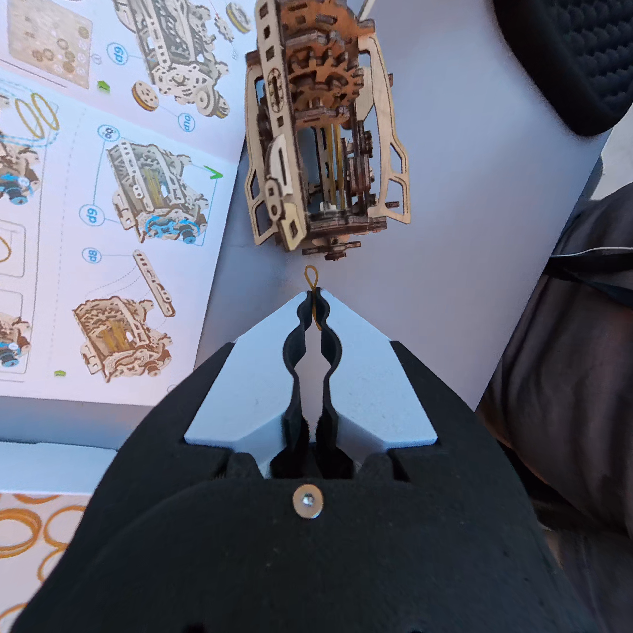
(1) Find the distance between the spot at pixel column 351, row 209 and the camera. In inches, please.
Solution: 5.0 in
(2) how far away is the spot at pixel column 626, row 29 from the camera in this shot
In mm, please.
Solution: 213 mm
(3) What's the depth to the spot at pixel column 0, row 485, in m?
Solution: 0.121 m
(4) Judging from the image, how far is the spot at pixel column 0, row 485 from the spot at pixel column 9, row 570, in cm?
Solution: 8.8 cm
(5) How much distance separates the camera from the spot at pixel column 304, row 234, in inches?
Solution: 4.1 in
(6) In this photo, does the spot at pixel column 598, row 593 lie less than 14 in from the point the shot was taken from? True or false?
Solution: true
